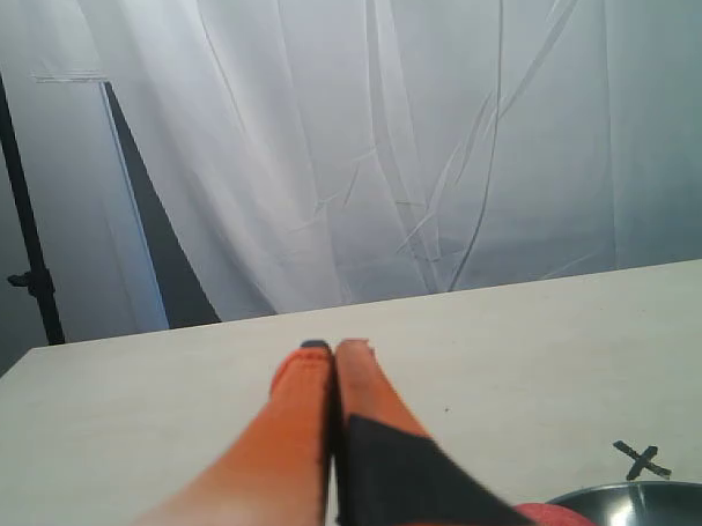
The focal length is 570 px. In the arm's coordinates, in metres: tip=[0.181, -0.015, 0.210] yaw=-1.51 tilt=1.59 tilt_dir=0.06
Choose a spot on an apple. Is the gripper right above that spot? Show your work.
Apple: pixel (558, 516)
Where the gripper would land: below the image
Error right in the image ≈ 0.105 m
Error up in the image ≈ 0.159 m
Image right, in the arm's axes = (cos(yaw), sin(yaw)) = (cos(-1.51), sin(-1.51)) = (0.061, -0.998)
Image up, in the arm's axes = (-sin(yaw), cos(yaw)) = (0.998, 0.061)
Move = error right × image right + error up × image up = 0.105 × (0.061, -0.998) + 0.159 × (0.998, 0.061) = (0.165, -0.095) m
Target = tip + move = (0.181, -0.015) + (0.165, -0.095) = (0.346, -0.110) m
Length of the move = √(0.165² + (-0.095)²) = 0.190 m
Lined up (within 0.02 m)? 0.190 ≥ 0.02, so no
